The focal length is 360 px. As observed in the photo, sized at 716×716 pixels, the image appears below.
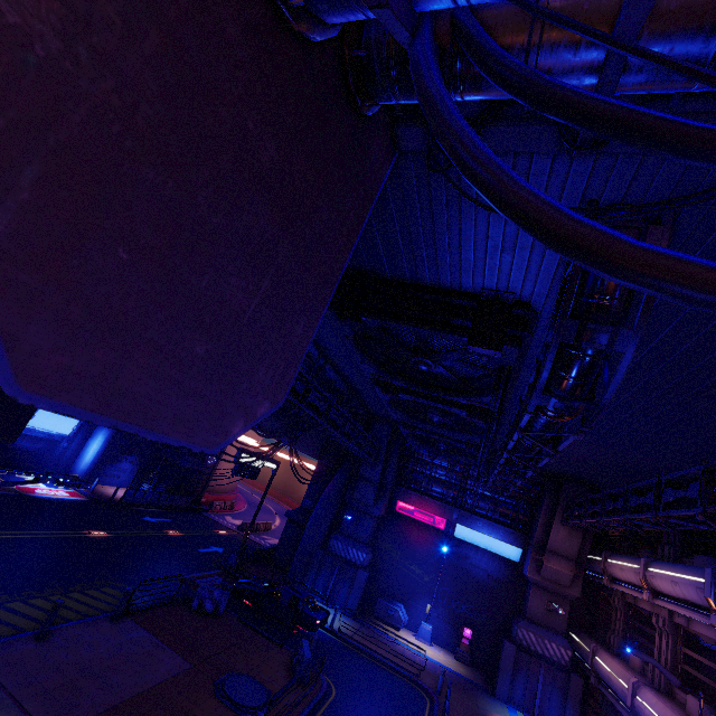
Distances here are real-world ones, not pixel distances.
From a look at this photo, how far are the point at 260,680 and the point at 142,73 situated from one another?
1780 cm

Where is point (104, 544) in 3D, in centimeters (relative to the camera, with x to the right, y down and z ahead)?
(-1415, 1040, 1998)

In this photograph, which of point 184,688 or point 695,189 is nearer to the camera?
point 695,189

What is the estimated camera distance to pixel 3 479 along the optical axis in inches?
931

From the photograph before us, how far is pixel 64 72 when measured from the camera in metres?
1.71

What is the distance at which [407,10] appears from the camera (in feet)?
8.42

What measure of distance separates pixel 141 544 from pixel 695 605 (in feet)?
89.0

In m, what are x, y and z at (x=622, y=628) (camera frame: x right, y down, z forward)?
(13.74, 14.03, 18.59)

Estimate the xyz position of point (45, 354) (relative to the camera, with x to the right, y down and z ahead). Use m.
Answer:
(-1.66, -0.02, 1.90)

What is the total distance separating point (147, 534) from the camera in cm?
2411

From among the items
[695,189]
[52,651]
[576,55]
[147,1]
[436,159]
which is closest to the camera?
[147,1]

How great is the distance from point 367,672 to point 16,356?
72.3ft

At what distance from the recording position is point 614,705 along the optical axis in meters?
16.2

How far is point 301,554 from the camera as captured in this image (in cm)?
2552

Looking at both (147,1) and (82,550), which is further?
(82,550)

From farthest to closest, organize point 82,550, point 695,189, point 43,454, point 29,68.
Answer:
point 43,454
point 82,550
point 695,189
point 29,68

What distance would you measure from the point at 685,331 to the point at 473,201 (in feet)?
21.6

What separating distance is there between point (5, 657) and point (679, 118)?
55.9ft

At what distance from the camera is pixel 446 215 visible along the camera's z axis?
266 inches

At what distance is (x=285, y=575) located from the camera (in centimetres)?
2639

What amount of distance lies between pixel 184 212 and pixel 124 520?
29.8 m

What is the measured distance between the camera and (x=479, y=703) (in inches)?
728
